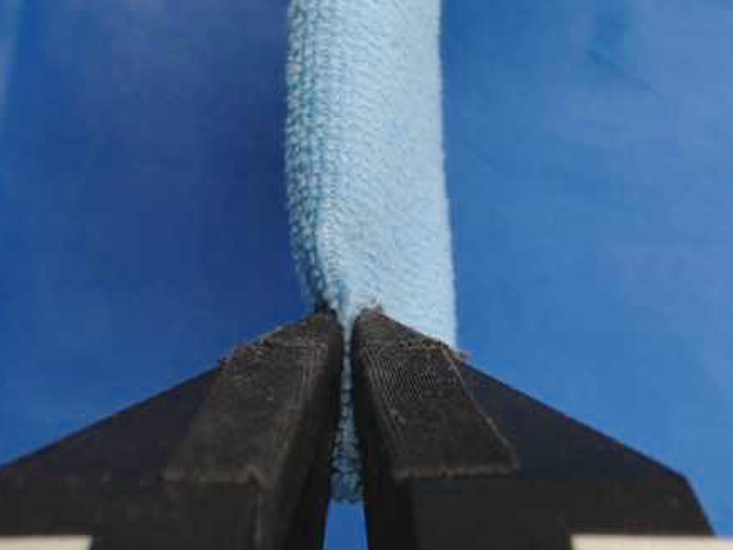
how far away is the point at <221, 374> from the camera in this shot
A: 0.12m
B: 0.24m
A
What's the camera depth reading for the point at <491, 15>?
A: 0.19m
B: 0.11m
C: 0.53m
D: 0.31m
D
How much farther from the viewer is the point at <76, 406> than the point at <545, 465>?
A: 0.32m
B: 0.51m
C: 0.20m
C
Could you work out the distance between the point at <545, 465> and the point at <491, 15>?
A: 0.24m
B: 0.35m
A
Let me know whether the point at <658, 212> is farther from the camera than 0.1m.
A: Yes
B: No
A
